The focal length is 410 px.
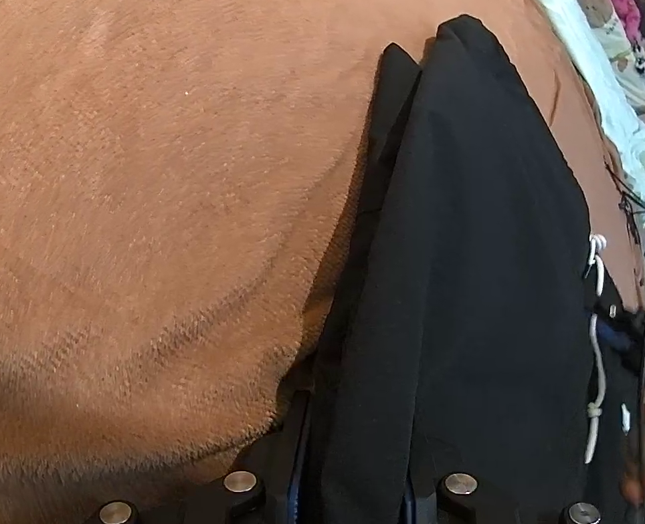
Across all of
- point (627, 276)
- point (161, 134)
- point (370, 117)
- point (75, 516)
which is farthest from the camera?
point (627, 276)

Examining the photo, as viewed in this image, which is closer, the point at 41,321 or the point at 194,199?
the point at 41,321

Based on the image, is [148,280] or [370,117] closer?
[148,280]

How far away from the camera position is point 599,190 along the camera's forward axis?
0.569m

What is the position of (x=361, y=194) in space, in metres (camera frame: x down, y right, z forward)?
(-0.026, 0.015, 0.155)

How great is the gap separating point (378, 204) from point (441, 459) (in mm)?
98

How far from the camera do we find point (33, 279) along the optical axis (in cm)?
7.7

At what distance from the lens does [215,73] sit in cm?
12.2

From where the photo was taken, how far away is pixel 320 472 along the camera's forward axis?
0.085m

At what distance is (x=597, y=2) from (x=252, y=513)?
169.4 centimetres

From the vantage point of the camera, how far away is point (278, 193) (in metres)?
0.130

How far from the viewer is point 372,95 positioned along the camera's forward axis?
0.178 meters

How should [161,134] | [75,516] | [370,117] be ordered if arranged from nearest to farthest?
1. [75,516]
2. [161,134]
3. [370,117]

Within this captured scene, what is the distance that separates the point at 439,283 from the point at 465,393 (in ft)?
0.151

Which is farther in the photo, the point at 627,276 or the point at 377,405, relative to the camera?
the point at 627,276

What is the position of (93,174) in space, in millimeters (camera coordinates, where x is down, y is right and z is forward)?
(-23, -58, 91)

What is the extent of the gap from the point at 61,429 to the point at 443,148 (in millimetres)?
176

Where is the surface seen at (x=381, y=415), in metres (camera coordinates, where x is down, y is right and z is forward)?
(0.036, 0.014, 0.092)

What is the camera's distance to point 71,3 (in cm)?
9.0

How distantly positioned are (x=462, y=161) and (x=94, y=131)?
154mm

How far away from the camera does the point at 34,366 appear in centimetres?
7.3

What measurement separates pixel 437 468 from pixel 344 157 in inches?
4.53

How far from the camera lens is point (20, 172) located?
0.078 meters
